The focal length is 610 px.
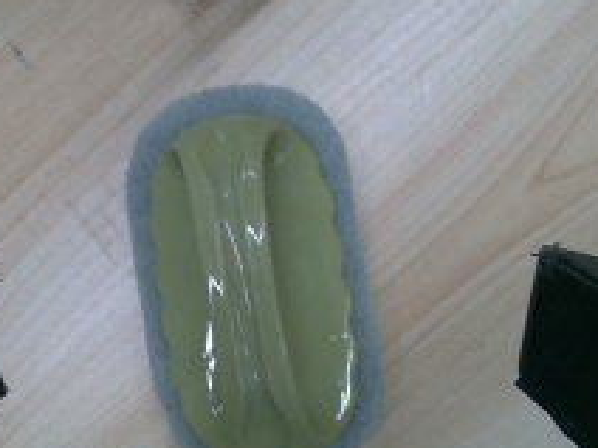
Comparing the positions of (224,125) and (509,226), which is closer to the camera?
(224,125)

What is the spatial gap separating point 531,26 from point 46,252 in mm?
199

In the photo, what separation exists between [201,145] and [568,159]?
13.0 cm

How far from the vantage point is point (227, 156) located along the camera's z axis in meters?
0.192

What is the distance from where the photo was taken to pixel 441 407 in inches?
8.90

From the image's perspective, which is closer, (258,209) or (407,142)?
(258,209)

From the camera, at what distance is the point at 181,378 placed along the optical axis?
19.3 cm

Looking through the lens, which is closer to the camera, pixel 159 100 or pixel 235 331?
pixel 235 331

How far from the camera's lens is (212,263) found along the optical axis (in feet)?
0.622

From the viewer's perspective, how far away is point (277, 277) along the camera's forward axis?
0.194 meters

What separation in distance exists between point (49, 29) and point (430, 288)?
0.179 meters

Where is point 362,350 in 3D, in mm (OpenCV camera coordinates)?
(21, 44, 218)

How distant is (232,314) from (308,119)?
78 millimetres

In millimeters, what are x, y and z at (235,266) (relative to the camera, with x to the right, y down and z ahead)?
(-20, 13, 188)

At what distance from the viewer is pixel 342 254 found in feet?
0.683

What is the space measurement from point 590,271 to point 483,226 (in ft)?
0.470

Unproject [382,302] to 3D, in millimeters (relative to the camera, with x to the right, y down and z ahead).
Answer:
(29, 29, 230)

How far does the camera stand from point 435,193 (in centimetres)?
23.3

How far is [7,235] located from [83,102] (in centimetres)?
6.1

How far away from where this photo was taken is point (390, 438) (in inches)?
8.86

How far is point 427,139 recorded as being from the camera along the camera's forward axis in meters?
0.235
